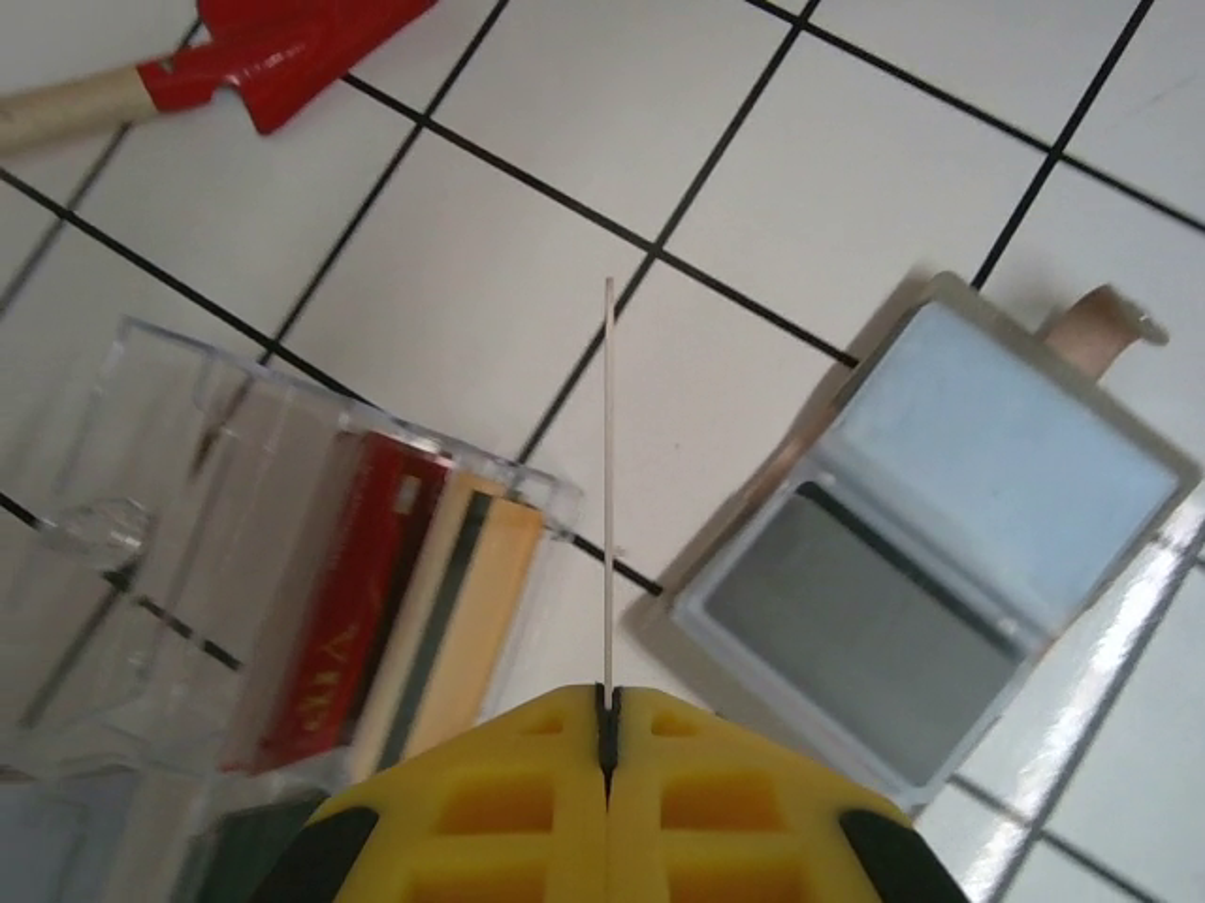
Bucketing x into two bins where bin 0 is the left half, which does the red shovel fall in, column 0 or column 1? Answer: Column 0
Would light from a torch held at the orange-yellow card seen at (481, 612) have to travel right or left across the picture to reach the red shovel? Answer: Left
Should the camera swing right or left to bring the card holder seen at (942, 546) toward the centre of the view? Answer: Right
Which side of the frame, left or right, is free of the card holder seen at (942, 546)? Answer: Left
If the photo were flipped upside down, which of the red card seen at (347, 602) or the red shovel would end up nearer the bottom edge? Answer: The red shovel
